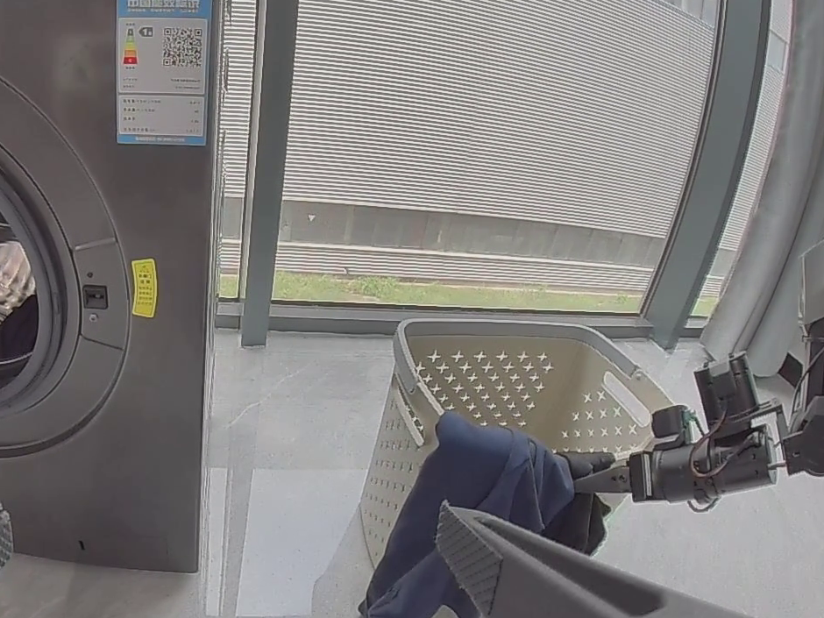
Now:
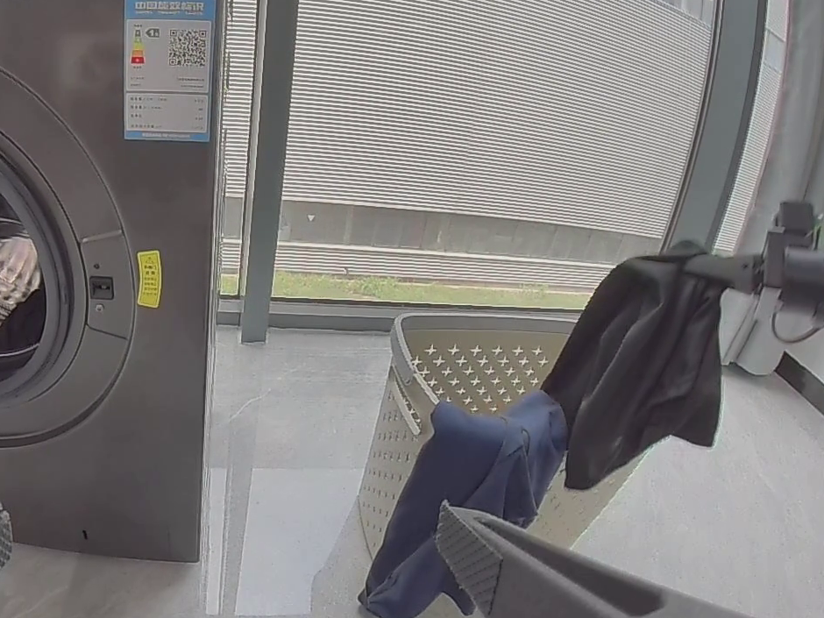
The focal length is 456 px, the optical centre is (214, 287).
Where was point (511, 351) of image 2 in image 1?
[516, 356]
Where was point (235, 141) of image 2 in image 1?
[234, 141]
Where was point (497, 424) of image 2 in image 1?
[503, 436]
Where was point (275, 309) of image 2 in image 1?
[275, 312]
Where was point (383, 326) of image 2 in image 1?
[385, 330]
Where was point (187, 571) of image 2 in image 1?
[185, 581]
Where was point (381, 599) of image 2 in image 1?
[382, 611]
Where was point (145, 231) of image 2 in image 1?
[140, 238]
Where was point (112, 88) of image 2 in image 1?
[105, 89]
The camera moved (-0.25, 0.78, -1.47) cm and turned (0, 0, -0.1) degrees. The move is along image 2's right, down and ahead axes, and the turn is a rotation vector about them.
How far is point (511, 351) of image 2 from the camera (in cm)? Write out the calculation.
Match in image 1: (516, 356)
Lens distortion: too large to triangulate
Estimated depth ≈ 64.3 cm
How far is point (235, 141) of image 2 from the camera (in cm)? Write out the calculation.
Match in image 1: (234, 141)
Lens distortion: small
Corrected for the turn = (234, 141) rotated by (0, 0, 0.1) degrees = (234, 141)
Shift in x = 234 - 235 = -1 px, too small to triangulate
Estimated depth ≈ 104.0 cm
